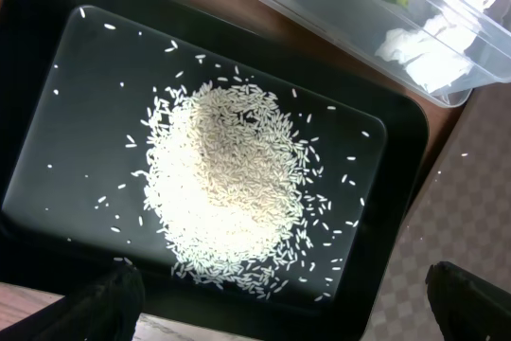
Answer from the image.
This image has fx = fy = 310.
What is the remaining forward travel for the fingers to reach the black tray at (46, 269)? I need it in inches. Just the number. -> 3.1
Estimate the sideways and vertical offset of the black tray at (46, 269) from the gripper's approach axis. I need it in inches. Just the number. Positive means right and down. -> -6.0, 2.8
